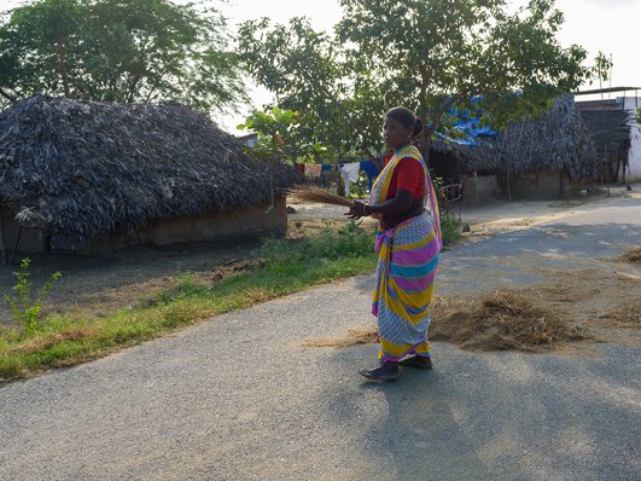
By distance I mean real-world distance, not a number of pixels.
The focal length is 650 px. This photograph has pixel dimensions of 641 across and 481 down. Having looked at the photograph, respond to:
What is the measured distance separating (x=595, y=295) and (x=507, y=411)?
348 cm

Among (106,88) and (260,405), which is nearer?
(260,405)

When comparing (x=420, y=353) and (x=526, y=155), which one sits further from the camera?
(x=526, y=155)

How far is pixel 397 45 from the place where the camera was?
1332 centimetres

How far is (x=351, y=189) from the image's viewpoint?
13580mm

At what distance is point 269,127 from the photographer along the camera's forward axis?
12.0m

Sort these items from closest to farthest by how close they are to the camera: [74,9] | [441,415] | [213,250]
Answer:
[441,415] < [213,250] < [74,9]

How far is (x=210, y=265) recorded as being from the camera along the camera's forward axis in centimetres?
1146

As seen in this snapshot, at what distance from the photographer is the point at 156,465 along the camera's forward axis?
10.5 ft

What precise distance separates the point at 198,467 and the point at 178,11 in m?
19.1

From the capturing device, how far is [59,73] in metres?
18.8

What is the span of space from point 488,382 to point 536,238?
7.99m

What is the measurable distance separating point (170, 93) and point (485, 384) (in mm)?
18398

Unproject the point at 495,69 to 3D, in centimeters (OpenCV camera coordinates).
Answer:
(377, -368, 1372)

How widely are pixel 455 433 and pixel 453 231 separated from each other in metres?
9.57

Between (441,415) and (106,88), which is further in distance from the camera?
(106,88)

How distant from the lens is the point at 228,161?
1499 centimetres

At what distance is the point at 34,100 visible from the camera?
43.9 ft

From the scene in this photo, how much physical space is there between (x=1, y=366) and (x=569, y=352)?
13.4 ft

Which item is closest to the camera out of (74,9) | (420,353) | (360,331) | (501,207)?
(420,353)

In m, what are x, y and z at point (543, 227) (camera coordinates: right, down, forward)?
(4.71, -0.27, 13.50)

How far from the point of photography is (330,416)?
3.71 m

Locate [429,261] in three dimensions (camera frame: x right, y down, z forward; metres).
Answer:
(0.70, 0.13, 4.15)
